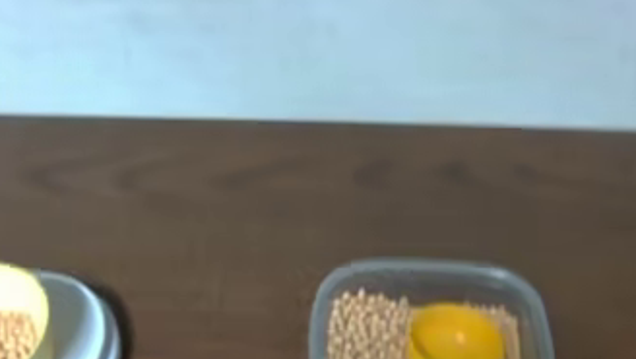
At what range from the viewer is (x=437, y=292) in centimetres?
45.8

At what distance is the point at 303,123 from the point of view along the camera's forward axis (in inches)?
28.33

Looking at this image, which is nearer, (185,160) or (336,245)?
(336,245)

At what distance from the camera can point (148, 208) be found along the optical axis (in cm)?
61.8

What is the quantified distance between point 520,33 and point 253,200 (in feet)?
1.036

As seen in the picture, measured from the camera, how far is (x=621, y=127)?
2.315 feet

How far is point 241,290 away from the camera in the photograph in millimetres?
537

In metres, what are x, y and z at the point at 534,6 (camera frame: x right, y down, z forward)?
(0.211, -0.167, 0.622)

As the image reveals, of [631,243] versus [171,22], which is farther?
[171,22]

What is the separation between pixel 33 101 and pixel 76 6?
0.447ft

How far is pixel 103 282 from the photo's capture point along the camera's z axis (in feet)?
1.797

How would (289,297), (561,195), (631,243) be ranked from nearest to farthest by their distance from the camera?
1. (289,297)
2. (631,243)
3. (561,195)

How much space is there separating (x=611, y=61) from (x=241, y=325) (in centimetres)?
46.3

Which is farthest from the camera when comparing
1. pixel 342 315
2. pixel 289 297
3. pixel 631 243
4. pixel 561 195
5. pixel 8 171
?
pixel 8 171

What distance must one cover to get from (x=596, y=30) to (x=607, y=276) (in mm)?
252

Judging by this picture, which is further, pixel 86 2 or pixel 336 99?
pixel 336 99

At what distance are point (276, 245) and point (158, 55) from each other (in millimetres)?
251

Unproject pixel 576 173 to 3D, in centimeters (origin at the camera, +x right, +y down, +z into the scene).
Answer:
(27.0, -0.6, 64.7)

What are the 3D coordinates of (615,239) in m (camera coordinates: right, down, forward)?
(0.280, 0.056, 0.575)

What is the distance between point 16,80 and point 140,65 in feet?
0.467

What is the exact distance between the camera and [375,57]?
0.667 m

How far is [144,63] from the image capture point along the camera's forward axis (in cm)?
68.6

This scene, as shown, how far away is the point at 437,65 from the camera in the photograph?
66.7 cm
